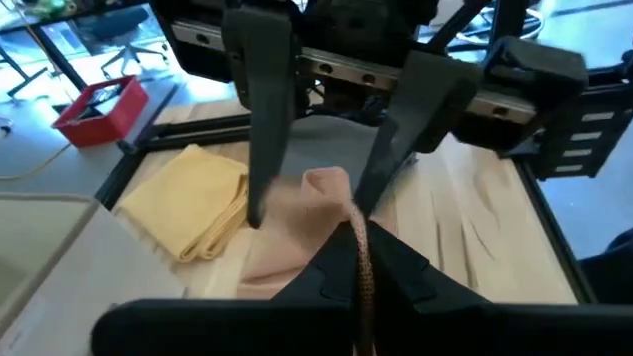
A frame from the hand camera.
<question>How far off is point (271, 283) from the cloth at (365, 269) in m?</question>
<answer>0.384</answer>
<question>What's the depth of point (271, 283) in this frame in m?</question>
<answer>0.445</answer>
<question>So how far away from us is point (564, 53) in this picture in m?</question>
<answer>0.135</answer>
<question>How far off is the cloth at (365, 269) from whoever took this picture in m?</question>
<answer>0.088</answer>
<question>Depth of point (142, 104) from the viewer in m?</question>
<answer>2.741</answer>
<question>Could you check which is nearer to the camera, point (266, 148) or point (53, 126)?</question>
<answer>point (266, 148)</answer>
